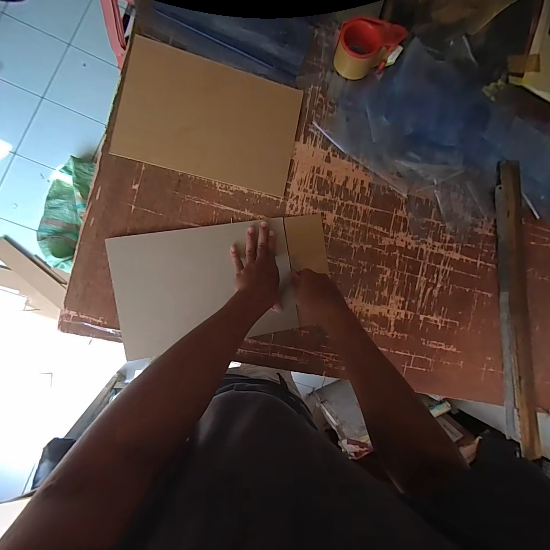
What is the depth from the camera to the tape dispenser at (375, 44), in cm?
57.1
